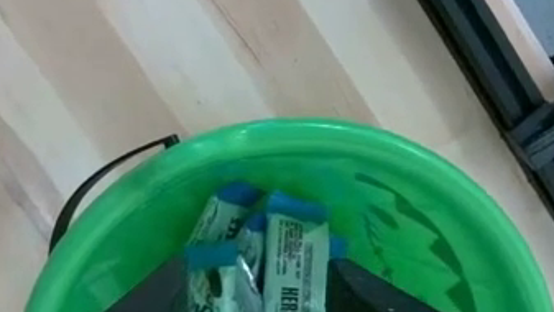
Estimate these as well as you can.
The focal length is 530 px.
Q: In three-dimensional space, how far apart are the spot at pixel (73, 204) and the spot at pixel (505, 58)?
A: 0.233 metres
Q: Please compute the straight-line distance between the spot at pixel (443, 137) and the spot at pixel (528, 55).
A: 0.061 metres
Q: The spot at pixel (359, 138) further away than the spot at pixel (472, 120)? True or false?
A: false
